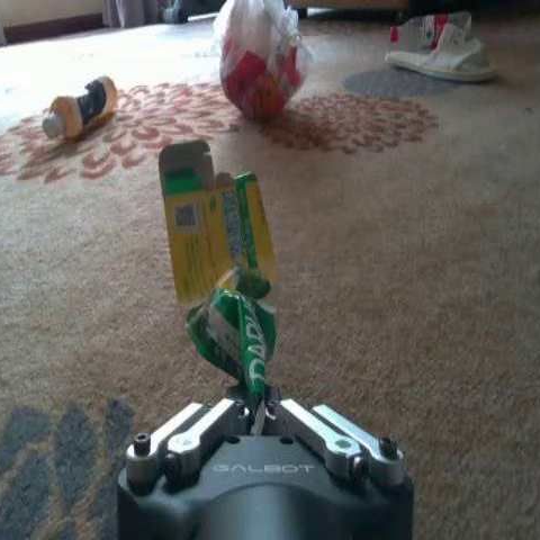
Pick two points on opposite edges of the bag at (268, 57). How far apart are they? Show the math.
Physical span ≈ 16.0 cm
Edge pixels: (221, 64), (308, 52)
Apparent span = √((308 − 221)² + (64 − 52)²) = 88 px
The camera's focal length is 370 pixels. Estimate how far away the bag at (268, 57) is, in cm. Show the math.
Distance from the camera = focal length × physical span / apparent span = 370 × 16.0 / 88 = 67.3 cm
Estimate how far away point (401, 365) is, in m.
0.24
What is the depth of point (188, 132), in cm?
66.6
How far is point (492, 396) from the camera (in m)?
0.21
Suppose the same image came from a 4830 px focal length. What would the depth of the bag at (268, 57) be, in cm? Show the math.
Distance from the camera = focal length × physical span / apparent span = 4830 × 16.0 / 88 = 878.2 cm
